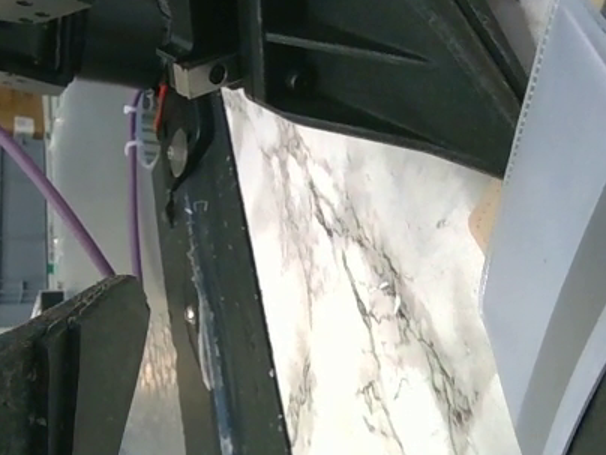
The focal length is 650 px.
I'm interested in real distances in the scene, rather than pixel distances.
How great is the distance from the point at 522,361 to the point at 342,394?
4.97 inches

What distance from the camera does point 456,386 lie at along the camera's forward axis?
19.4 cm

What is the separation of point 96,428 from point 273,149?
0.207 meters

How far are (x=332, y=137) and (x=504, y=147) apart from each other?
11.5 centimetres

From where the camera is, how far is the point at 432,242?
0.206 m

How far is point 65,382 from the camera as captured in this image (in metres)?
0.110

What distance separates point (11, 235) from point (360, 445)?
2209 millimetres

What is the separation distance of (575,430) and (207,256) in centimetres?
30.2

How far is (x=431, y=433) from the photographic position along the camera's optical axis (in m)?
0.204

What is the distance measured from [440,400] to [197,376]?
21.8 cm

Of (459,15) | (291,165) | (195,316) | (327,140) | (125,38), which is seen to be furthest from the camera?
(125,38)

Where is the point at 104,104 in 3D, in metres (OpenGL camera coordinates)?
(-0.198, 0.124, -0.663)

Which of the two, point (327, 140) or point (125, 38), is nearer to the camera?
point (327, 140)

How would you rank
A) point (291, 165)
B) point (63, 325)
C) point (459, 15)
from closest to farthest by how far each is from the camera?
point (63, 325) < point (459, 15) < point (291, 165)

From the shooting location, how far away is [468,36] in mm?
153

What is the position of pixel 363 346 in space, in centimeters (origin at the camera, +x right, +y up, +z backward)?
(2.3, -4.3, -24.0)

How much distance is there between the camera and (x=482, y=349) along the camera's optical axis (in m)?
0.185

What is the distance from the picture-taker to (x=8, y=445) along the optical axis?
9.3cm

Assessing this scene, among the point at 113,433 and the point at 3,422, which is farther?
the point at 113,433

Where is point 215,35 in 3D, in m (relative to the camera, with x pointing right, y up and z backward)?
(-0.025, 0.054, -0.184)

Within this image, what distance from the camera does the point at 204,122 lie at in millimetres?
390

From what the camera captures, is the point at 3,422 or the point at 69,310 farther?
the point at 69,310

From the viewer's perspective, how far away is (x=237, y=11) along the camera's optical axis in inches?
7.21
